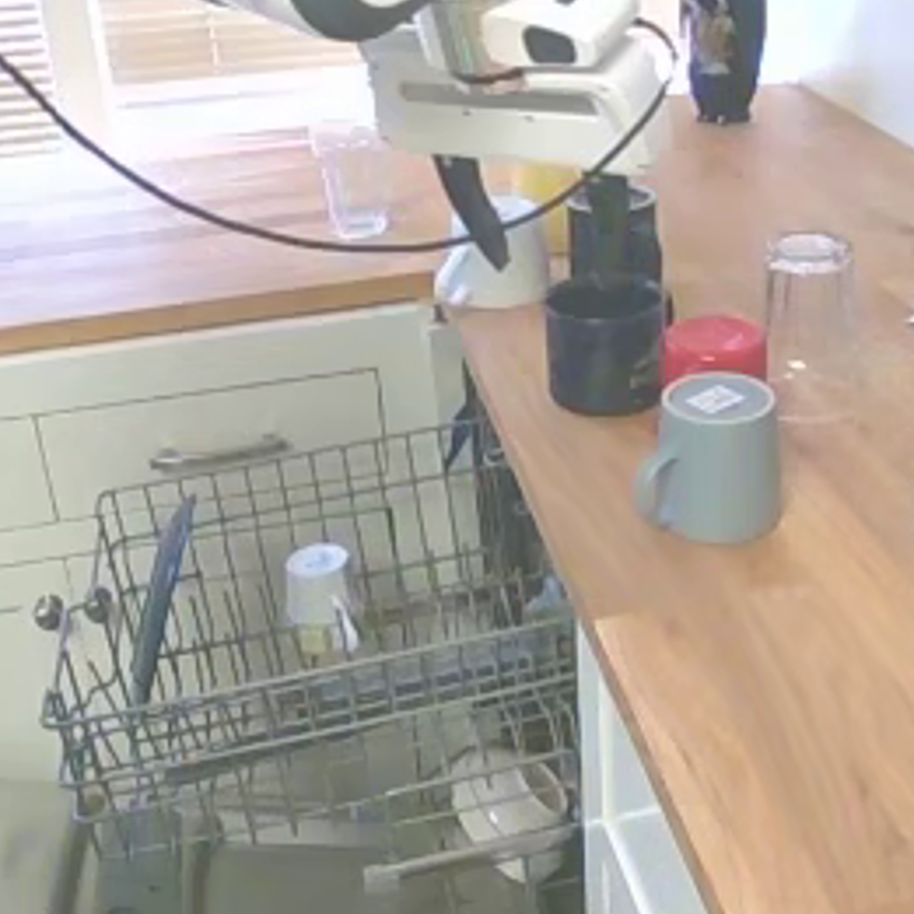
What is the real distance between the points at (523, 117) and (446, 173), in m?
0.094
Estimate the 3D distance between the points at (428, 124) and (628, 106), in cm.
15.1
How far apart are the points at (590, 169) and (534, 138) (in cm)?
3.9
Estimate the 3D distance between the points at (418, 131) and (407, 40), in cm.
5.9
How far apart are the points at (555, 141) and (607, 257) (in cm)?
9.2
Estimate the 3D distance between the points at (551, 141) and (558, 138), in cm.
0.6
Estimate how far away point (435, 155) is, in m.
0.895
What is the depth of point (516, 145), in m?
0.842
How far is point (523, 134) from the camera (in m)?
0.834
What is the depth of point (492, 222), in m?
0.925
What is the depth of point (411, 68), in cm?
84.7
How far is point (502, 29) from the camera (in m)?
0.767
